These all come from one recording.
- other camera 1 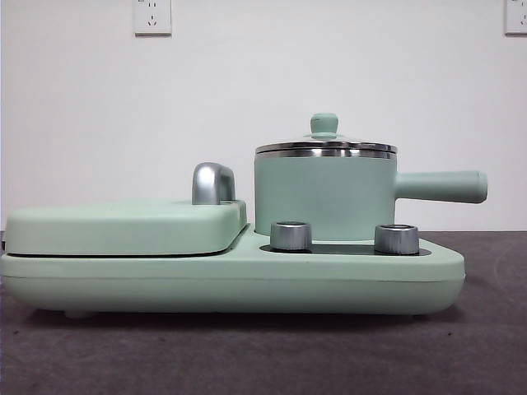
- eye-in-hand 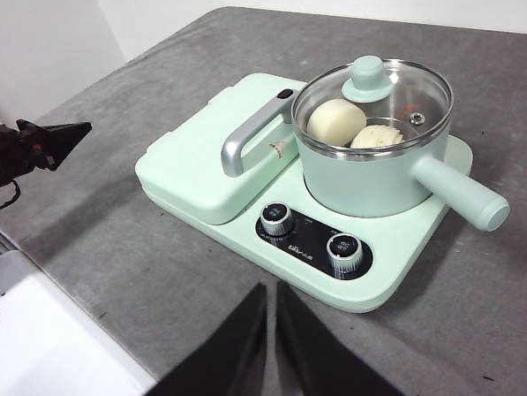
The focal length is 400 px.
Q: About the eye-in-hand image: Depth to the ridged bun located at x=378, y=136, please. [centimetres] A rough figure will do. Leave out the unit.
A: 40
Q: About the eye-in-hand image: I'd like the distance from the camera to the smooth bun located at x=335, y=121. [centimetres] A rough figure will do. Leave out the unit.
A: 43
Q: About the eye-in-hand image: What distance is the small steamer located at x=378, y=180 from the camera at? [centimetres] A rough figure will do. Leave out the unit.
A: 37
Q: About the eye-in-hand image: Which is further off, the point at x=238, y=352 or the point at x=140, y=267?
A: point at x=140, y=267
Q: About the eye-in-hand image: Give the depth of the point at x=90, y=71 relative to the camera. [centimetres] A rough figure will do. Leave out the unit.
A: 153
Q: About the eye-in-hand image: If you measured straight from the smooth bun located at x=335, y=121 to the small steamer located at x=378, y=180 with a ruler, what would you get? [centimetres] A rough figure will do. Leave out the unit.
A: 9
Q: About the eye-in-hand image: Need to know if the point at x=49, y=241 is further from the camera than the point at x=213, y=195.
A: yes
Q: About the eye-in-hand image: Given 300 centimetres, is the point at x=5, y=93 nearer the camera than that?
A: yes
